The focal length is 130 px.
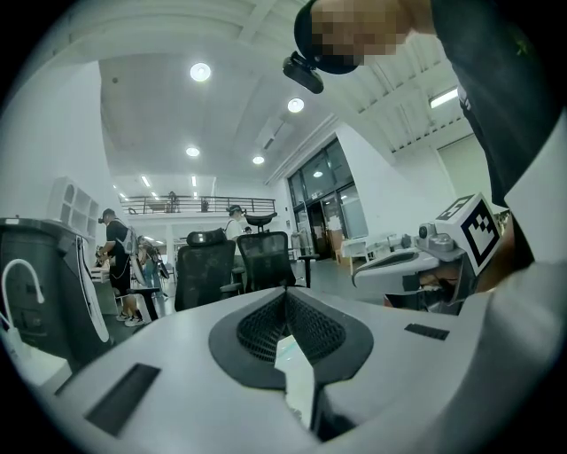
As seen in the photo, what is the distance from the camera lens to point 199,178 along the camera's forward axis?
6.30m

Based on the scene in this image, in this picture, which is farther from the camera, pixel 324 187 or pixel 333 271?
pixel 324 187

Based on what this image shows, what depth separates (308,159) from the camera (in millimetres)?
5725

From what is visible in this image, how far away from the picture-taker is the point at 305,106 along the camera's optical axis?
152.45 inches

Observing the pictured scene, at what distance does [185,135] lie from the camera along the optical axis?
3.98m

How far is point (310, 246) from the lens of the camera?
6.21m

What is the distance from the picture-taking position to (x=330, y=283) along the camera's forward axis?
2696 mm

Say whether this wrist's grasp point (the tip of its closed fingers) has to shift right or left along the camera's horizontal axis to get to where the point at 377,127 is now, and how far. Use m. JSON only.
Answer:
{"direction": "right", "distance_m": 1.765}

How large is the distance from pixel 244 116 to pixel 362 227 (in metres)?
5.88

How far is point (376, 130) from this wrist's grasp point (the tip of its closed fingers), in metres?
3.06

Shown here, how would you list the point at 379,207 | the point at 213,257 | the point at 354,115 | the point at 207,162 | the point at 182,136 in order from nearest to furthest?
1. the point at 213,257
2. the point at 354,115
3. the point at 379,207
4. the point at 182,136
5. the point at 207,162

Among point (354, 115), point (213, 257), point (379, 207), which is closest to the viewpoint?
point (213, 257)

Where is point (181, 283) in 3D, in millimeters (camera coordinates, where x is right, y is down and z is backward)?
(-806, 441, -841)

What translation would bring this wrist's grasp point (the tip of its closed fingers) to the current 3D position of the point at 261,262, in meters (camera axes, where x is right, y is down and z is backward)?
(-0.238, 0.309, -1.189)

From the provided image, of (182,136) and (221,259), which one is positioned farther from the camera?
(182,136)

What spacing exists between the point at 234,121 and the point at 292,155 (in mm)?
2866

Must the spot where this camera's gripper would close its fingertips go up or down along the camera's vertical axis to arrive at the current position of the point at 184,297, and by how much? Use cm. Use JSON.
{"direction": "down", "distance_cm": 48.5}

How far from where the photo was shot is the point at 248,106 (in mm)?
3683

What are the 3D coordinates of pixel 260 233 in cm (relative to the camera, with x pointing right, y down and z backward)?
(-26.7, 7.5, -141.8)

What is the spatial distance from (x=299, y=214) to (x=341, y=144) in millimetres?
3774

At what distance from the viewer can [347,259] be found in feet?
12.35

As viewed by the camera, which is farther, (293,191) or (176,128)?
(293,191)

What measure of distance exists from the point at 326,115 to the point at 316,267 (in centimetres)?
580.2

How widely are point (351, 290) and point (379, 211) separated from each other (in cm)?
264.1

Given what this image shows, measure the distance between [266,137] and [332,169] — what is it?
2.94 metres

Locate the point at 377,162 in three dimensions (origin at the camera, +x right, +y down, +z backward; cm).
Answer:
(274.1, -189.1, -325.9)

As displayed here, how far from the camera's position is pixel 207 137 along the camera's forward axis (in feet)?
14.76
